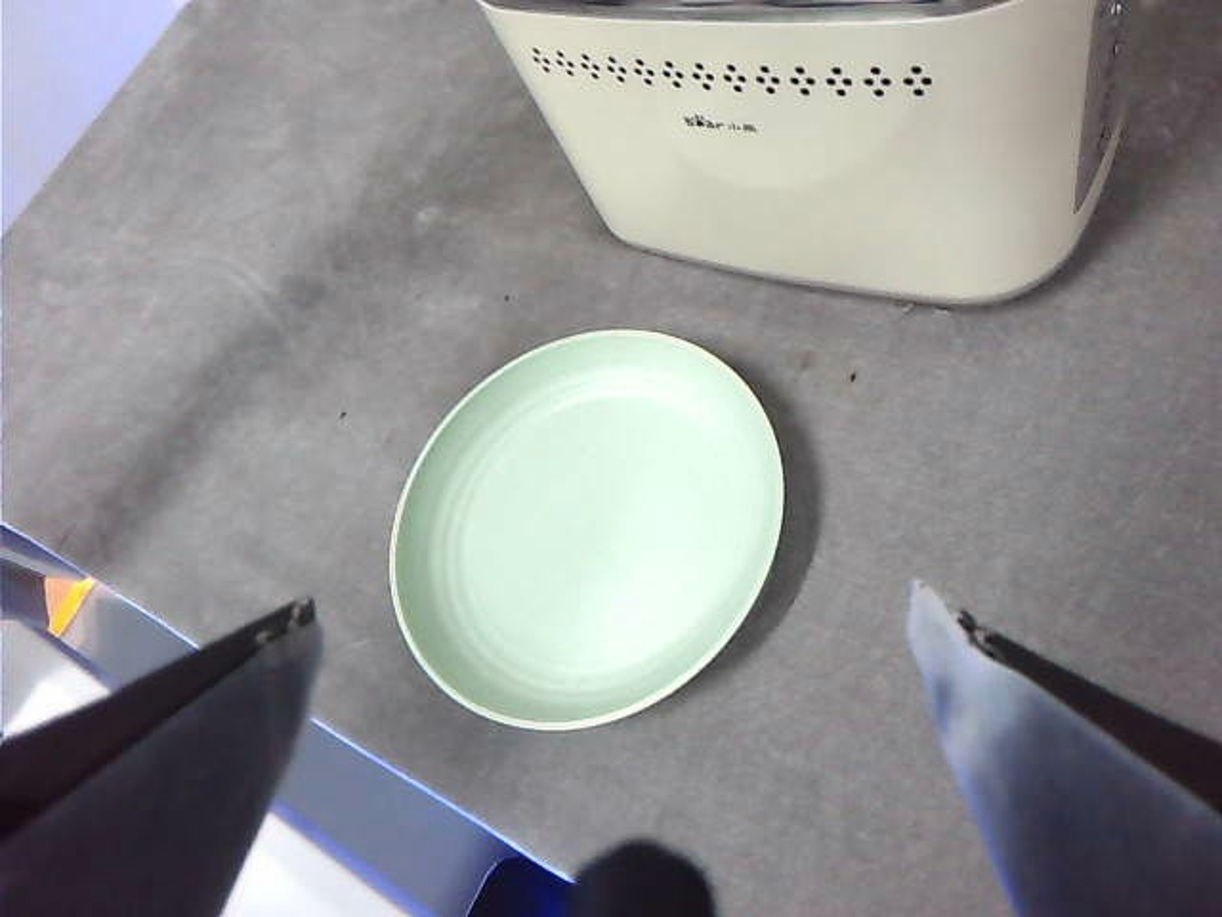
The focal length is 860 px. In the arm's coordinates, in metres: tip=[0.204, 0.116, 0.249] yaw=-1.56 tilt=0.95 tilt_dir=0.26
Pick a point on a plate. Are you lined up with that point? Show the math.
Plate: at (587, 526)
Spot straight below the gripper: (822, 834)
Error right in the picture ≈ -0.097 m
Error up in the picture ≈ 0.138 m
Picture right, in the arm's axes = (cos(yaw), sin(yaw)) = (cos(-1.56), sin(-1.56)) = (0.011, -1.000)
Picture up, in the arm's axes = (-sin(yaw), cos(yaw)) = (1.000, 0.011)
Move = error right × picture right + error up × picture up = -0.097 × (0.011, -1.000) + 0.138 × (1.000, 0.011) = (0.137, 0.099) m
Target = tip + move = (0.204, 0.116) + (0.137, 0.099) = (0.341, 0.215) m
Length of the move = √(0.137² + 0.099²) = 0.169 m
Lined up (within 0.02 m)? 0.169 ≥ 0.02, so no
